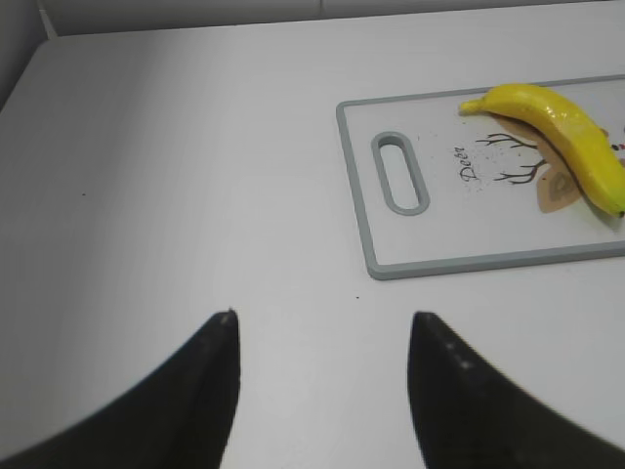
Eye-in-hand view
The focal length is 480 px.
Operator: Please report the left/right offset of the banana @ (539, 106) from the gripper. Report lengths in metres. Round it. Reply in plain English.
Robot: To be in line with the banana @ (539, 106), the fingertips should slide 0.21m to the right.
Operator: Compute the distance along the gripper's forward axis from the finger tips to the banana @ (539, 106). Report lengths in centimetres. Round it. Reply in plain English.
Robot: Looking down the gripper's axis, the fingertips are behind the banana @ (539, 106) by 38cm.
